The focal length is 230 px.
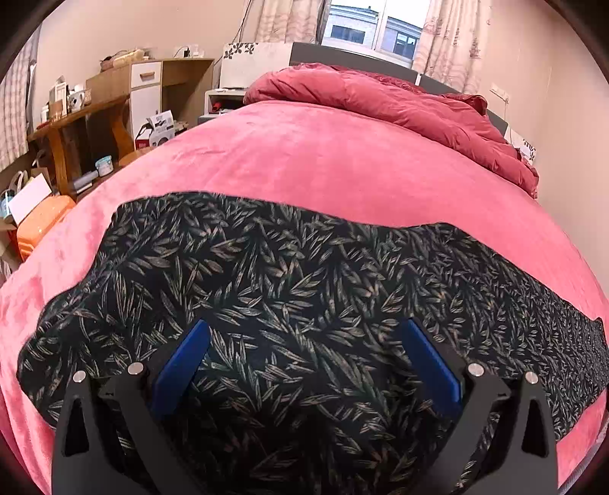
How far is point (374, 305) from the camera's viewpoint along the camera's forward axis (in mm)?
138

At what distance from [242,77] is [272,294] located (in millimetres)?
1849

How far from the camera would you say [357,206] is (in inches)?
9.32

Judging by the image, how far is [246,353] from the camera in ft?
0.34

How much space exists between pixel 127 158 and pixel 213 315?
1.17 m

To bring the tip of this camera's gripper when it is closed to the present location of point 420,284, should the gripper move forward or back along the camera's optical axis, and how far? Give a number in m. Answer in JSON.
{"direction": "forward", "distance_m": 0.028}

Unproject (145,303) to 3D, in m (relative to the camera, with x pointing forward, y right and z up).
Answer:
(0.099, -0.081, -0.025)

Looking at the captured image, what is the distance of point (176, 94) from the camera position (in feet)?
4.80

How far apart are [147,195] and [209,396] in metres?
0.22

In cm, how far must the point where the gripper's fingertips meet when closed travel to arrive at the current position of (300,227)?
6.4

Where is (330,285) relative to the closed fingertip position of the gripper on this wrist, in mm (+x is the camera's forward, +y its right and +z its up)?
(12, 17, 16)

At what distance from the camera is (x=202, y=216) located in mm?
144

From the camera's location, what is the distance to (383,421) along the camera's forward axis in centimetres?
8.8

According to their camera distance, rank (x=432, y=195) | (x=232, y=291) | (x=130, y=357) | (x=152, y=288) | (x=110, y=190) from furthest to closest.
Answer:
(x=432, y=195) → (x=110, y=190) → (x=232, y=291) → (x=152, y=288) → (x=130, y=357)

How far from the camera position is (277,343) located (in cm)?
11.1

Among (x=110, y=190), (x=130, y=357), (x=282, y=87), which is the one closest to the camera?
(x=130, y=357)

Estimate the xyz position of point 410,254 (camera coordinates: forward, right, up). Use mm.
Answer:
(178, 88, 0)

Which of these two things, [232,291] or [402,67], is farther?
[402,67]

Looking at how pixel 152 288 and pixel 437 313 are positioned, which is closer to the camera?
pixel 152 288

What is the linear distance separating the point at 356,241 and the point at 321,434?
0.427ft

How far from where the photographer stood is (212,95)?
4.175 ft

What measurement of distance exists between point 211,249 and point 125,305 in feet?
0.20

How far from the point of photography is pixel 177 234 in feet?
0.43

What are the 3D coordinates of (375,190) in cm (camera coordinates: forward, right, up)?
(27.0, 8.9, 7.8)

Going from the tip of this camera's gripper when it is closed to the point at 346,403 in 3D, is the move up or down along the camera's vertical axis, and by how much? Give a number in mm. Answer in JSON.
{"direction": "down", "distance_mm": 36}

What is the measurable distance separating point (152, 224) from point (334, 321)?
13.4 cm
